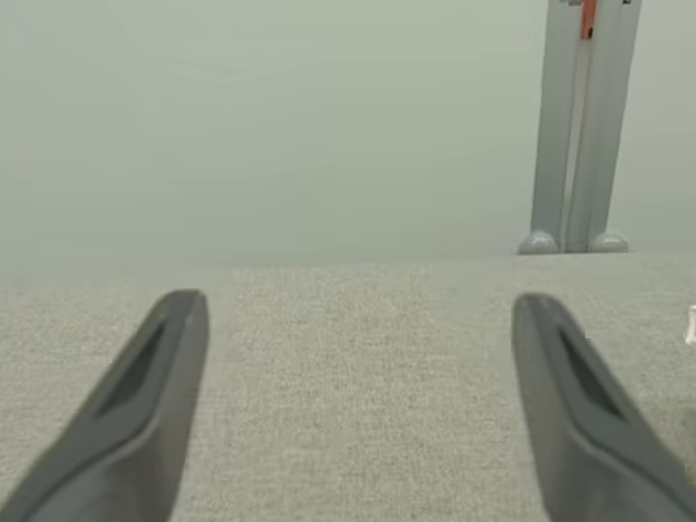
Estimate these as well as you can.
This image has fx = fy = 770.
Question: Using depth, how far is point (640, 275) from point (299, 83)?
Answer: approx. 15.4 inches

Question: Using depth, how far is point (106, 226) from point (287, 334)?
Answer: approx. 17.8 inches

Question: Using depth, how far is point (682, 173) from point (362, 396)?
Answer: approx. 21.3 inches

